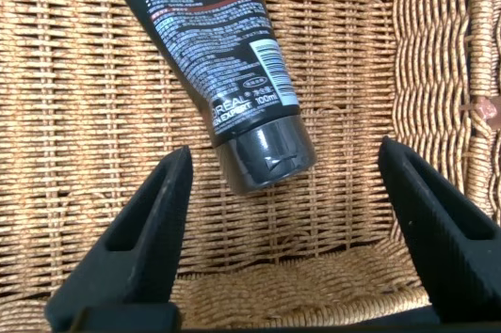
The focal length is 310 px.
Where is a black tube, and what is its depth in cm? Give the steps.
Pixel: (219, 71)
Endpoints: (189, 95), (278, 45)
Size in pixels = √((278 − 189)² + (95 − 45)²) = 102 px
True size ≈ 4.9 cm
Distance = focal length × true size ÷ size in pixels = 310 × 4.9 ÷ 102 = 14.9 cm
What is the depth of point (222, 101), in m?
0.14
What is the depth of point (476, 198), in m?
0.16
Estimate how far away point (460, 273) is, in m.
0.07
